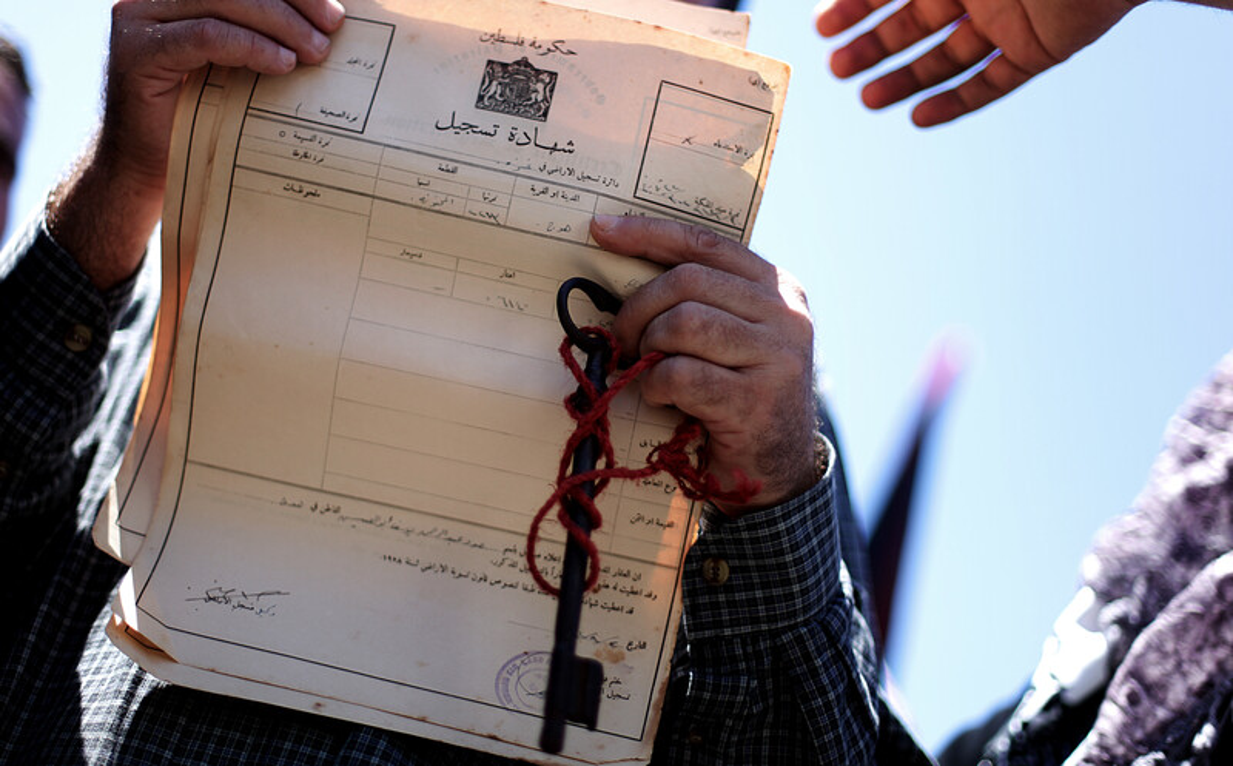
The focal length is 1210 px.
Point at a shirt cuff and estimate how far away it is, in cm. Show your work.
Position in the image: (763, 567)
Edge pixels: (683, 620), (834, 520)
Span in pixels = √((834 - 683)² + (620 - 520)²) = 181 px
True span ≈ 8.0 cm
Depth = focal length × true span / span in pixels = 1210 × 8.0 / 181 = 53.5 cm
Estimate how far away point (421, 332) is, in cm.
48.6
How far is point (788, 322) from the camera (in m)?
0.485
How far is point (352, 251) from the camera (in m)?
0.491
